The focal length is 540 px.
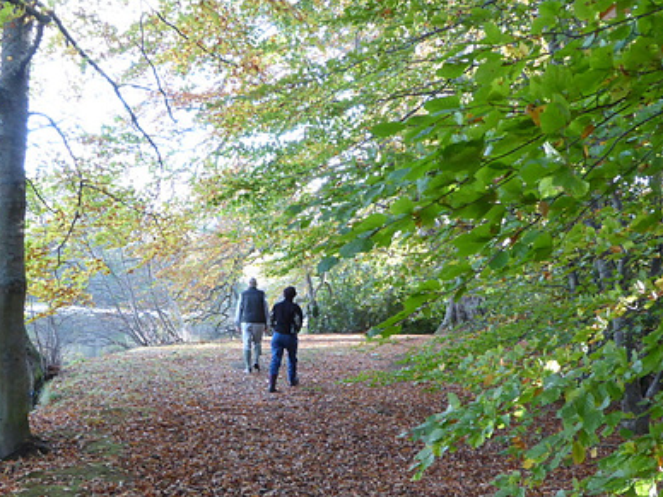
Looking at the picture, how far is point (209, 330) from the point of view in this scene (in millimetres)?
24081

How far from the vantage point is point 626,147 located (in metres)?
1.45

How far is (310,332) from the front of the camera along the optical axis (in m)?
21.4

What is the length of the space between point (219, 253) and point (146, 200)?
9404 mm

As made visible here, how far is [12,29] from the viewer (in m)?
6.37

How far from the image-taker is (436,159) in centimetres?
113

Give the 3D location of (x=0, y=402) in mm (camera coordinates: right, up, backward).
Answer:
(-3576, -1673, -5748)

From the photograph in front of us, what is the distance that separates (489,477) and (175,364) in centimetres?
826

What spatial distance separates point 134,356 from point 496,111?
46.6 feet

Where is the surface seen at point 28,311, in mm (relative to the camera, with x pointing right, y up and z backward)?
(-6269, -1337, -11190)

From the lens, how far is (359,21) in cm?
510

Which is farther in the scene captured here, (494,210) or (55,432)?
(55,432)

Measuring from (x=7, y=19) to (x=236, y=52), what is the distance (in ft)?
8.59

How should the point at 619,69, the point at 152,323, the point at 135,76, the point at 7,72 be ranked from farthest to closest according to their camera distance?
the point at 152,323, the point at 135,76, the point at 7,72, the point at 619,69

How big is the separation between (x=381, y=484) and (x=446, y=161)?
18.0 feet

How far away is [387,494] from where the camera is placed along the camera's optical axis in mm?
5579

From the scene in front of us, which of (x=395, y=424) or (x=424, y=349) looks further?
(x=395, y=424)

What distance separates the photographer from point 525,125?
3.71 feet

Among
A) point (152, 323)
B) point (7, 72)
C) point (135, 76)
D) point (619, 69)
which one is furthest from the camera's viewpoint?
point (152, 323)

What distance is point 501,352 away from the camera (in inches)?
112

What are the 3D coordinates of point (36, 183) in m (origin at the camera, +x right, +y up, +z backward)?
(-4.38, 0.93, -8.26)

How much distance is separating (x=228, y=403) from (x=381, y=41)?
5888 mm

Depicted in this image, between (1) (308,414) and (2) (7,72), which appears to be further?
(1) (308,414)
